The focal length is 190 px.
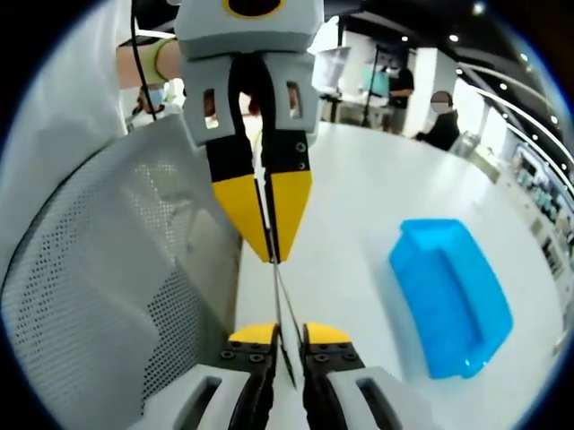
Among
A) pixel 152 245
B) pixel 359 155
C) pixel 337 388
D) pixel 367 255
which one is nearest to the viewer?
pixel 337 388

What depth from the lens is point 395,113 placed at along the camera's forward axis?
1847 millimetres

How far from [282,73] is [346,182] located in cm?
26.3

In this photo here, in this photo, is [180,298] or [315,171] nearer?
[180,298]

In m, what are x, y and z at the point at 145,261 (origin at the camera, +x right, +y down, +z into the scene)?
(-0.142, 0.031, 0.148)

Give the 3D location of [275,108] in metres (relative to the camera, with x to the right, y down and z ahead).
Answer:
(-0.007, -0.064, 0.087)

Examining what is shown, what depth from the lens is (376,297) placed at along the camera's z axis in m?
0.171

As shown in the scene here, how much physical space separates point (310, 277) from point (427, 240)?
155 millimetres

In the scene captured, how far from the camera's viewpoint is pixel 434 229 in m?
0.183

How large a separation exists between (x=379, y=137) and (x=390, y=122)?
6.667 ft

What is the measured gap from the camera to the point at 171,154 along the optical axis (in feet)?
0.547

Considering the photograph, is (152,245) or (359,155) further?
(359,155)

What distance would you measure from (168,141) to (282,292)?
19.8cm

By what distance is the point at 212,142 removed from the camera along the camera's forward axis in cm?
8.5

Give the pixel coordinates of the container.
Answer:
(448,296)

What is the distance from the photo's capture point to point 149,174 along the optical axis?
0.152m

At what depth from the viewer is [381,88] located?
133.7 centimetres

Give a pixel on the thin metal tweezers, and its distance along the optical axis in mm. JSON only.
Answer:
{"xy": [275, 296], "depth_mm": 162}

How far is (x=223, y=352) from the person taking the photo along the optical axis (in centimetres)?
6.5
